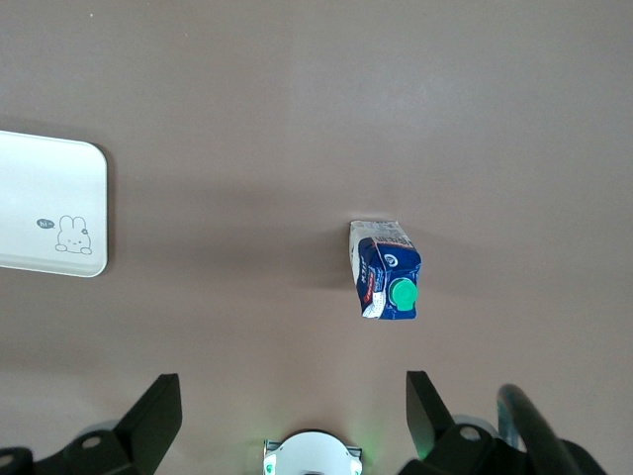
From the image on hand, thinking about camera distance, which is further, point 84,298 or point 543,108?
point 84,298

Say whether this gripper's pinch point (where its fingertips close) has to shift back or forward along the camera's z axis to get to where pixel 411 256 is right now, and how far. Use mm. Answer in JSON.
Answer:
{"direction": "forward", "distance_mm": 278}

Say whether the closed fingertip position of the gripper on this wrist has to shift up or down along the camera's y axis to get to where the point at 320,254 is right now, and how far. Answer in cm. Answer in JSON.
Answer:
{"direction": "up", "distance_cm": 3.4}

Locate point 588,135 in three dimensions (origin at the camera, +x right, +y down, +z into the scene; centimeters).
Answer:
(41.3, -15.9, 58.0)

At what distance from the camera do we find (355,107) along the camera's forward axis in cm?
57.2

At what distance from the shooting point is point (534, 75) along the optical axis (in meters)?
0.559

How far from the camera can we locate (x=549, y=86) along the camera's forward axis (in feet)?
1.845

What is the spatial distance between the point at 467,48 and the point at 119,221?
59.8 centimetres

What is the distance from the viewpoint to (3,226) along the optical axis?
61.8cm

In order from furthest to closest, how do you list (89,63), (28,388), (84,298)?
(28,388)
(84,298)
(89,63)

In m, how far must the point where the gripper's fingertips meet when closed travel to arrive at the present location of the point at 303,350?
0.534

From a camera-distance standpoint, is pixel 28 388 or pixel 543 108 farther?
pixel 28 388

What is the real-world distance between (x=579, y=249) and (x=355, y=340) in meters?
0.403

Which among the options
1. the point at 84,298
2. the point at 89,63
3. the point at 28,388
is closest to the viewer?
the point at 89,63

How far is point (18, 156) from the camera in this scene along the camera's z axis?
588 mm

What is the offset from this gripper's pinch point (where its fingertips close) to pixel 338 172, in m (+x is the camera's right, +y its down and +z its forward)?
(0.042, -0.163, 0.434)

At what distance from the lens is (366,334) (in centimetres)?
67.0

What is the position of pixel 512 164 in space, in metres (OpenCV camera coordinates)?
(0.302, -0.116, 0.592)

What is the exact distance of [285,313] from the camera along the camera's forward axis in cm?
66.0

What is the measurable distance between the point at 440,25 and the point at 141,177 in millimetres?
503

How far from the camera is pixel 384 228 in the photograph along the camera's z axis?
57.6cm

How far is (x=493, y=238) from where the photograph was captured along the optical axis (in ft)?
2.045

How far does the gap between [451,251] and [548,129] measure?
0.773 feet

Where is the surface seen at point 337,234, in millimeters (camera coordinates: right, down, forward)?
(30, -8, 623)

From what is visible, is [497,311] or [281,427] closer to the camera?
[497,311]

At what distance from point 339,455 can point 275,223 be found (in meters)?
0.447

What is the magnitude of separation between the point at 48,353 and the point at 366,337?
0.573 meters
